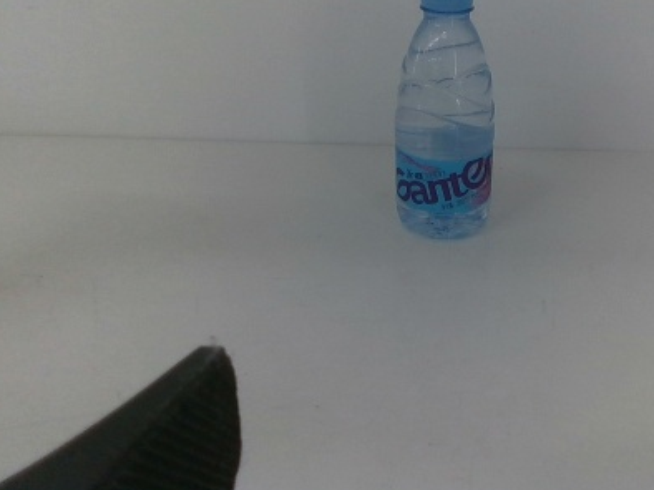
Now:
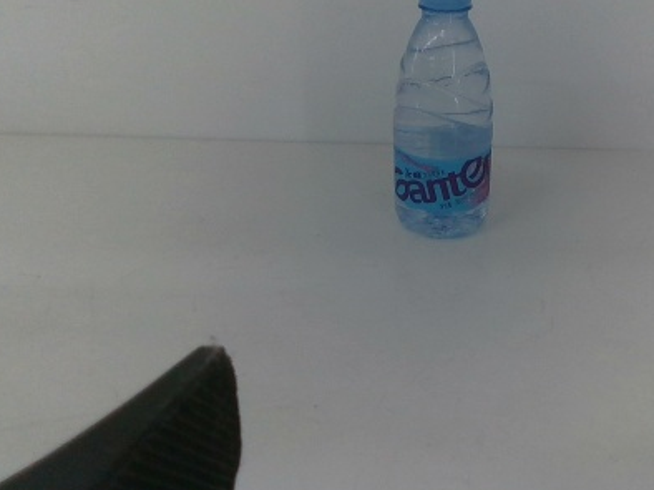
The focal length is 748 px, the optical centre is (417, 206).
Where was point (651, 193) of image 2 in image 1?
[652, 194]
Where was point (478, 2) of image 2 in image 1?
[480, 4]
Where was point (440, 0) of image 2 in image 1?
[442, 2]
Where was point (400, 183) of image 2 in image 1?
[402, 184]
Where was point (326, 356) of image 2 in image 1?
[327, 356]
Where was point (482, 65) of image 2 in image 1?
[483, 66]
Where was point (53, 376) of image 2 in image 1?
[56, 376]
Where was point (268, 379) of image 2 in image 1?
[269, 379]
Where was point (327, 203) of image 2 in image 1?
[329, 204]
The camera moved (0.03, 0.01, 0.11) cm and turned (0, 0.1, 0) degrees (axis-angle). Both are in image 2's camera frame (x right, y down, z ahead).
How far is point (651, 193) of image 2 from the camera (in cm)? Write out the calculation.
Same point in image 1: (652, 194)
Lens distortion: small
Without the rotation = (652, 194) rotated by (0, -0.1, 0) degrees = (651, 194)
Parallax in y = 194 - 193 = 1 px, too small to triangulate
Depth ≈ 58.5 cm
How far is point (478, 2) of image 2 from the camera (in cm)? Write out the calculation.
Same point in image 1: (480, 4)
Lens distortion: small
Without the rotation = (480, 4) rotated by (0, -0.1, 0) degrees = (479, 4)
Parallax in y = 4 - 2 = 2 px, too small to triangulate
Depth ≈ 59.2 cm
